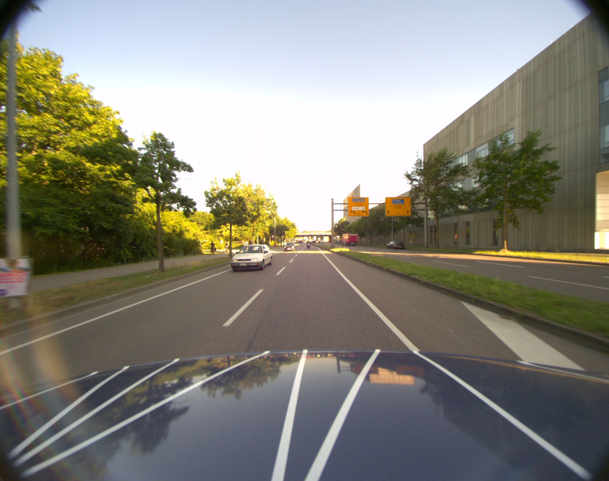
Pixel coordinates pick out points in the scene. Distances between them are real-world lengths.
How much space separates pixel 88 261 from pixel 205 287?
17.3m

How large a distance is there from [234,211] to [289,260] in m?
6.68

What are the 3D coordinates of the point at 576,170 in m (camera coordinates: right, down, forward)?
(25.68, -6.85, 20.27)

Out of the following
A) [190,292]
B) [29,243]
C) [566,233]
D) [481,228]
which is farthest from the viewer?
[481,228]

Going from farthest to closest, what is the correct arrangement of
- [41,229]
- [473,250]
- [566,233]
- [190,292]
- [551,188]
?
1. [473,250]
2. [566,233]
3. [551,188]
4. [41,229]
5. [190,292]

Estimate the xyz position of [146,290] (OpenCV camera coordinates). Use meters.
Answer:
(-5.45, 1.62, 7.31)

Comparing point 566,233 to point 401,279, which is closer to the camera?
point 401,279

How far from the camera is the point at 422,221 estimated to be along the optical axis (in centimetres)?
4006

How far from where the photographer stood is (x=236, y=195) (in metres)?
20.9

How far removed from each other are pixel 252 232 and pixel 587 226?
111 ft

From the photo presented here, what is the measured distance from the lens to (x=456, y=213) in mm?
30277

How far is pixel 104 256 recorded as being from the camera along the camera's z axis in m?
18.9

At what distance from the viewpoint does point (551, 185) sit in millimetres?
19921

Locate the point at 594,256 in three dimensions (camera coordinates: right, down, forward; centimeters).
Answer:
(2218, 106, 1643)

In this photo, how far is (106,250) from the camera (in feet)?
62.8

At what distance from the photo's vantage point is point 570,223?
2084 centimetres

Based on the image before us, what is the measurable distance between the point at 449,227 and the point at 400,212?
12.2 meters

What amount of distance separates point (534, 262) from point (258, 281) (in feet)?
66.1

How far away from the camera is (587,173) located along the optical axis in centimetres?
1956

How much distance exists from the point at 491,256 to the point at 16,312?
28.7m

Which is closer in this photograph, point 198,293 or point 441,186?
point 198,293

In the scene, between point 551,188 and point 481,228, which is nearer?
point 551,188

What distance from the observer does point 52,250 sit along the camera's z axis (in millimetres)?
12620
